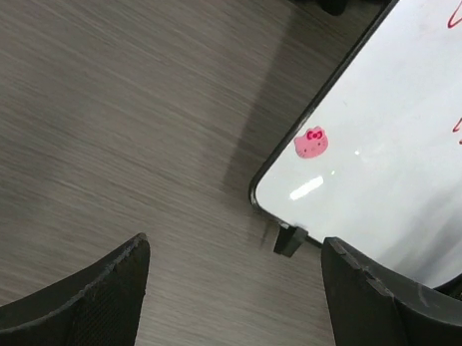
The span of the pink sticker from edge to edge is 26 millimetres.
The range from the camera to the white board is 367 millimetres.
Looking through the camera, the pink sticker is about 310 millimetres away.
